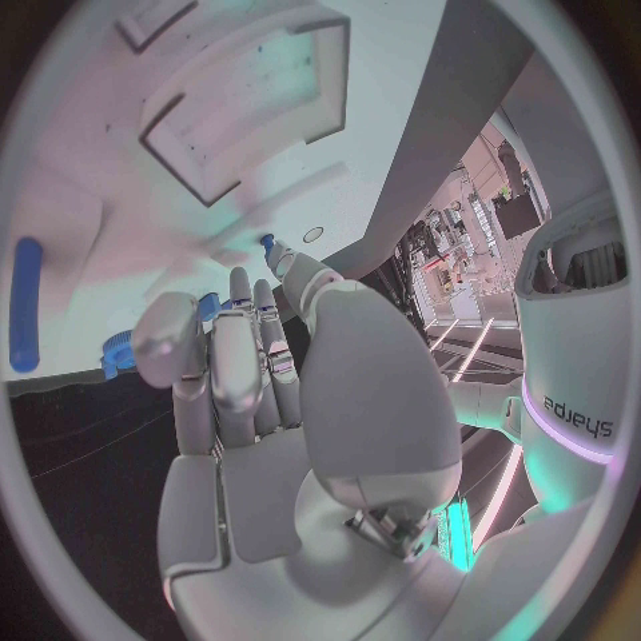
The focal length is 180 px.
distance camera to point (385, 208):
216mm
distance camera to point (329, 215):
162mm
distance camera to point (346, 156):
103mm
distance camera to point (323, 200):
137mm
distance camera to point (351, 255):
343mm
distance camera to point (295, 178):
98mm
